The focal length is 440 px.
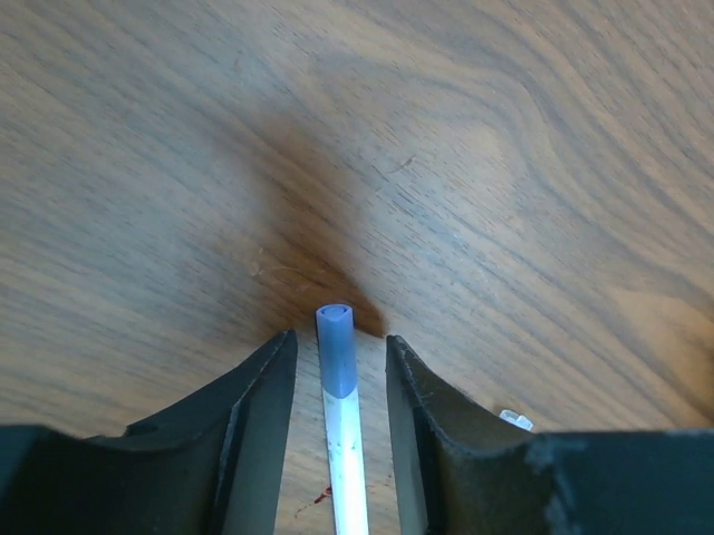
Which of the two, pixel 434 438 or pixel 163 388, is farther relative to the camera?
pixel 163 388

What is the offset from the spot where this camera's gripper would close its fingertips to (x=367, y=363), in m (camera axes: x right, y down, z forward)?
(0.009, 0.010, 0.013)

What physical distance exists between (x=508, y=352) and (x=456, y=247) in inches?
1.93

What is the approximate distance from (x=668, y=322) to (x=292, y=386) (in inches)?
6.00

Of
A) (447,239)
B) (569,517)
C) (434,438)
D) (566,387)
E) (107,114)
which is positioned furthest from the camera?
(566,387)

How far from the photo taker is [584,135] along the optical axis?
14.7cm

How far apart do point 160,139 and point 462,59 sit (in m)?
0.096

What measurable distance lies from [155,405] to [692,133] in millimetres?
214

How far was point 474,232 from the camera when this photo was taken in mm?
152

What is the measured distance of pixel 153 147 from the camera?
0.130 meters

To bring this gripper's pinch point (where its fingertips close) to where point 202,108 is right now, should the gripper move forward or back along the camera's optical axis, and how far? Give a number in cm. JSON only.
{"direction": "back", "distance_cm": 2.0}

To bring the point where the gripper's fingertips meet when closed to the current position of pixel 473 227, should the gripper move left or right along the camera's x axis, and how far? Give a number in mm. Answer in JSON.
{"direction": "right", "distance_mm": 46}

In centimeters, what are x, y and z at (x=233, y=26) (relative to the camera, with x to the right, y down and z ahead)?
(-3.7, -7.0, 12.3)

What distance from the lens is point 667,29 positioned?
0.460 feet

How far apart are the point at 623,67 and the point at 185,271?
15.9 centimetres

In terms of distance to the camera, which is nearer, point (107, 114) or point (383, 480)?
point (107, 114)

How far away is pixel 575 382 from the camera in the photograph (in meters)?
0.178

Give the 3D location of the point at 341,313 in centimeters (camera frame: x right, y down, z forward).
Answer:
(-0.7, 1.4, 14.6)

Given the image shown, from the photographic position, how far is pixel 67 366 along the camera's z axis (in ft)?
0.480

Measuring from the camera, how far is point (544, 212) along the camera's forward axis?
0.503 ft

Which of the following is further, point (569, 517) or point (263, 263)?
point (263, 263)

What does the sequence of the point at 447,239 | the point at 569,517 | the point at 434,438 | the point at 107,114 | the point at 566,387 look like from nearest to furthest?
the point at 569,517, the point at 434,438, the point at 107,114, the point at 447,239, the point at 566,387

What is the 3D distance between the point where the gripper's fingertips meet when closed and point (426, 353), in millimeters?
36

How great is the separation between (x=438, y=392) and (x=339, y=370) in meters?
0.062

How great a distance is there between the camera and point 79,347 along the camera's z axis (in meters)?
0.145

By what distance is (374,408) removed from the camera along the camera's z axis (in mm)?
168

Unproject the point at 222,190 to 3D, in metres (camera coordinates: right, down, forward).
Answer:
(-0.044, -0.025, 0.136)
